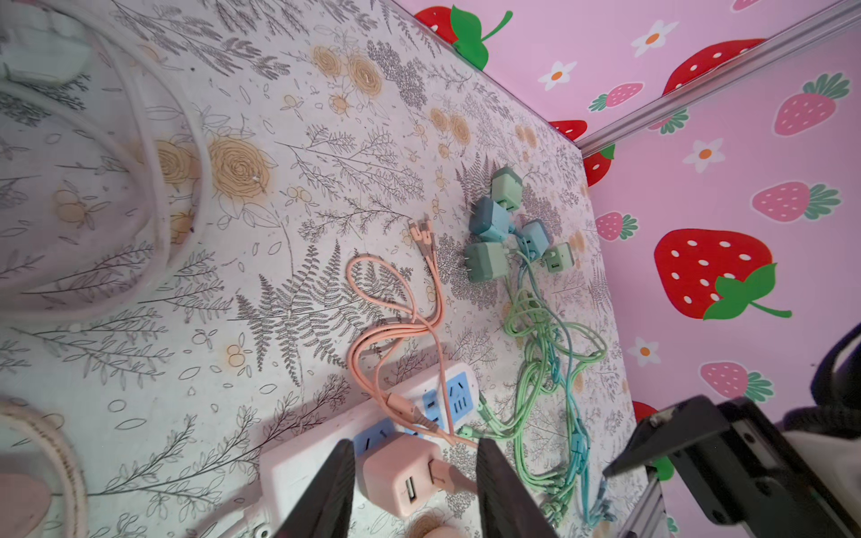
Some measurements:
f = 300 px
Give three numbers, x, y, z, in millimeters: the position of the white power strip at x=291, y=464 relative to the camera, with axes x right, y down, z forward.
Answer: (-74, 100, 178)
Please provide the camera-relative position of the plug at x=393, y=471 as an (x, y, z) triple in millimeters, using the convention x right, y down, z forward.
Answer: (-14, 103, 175)
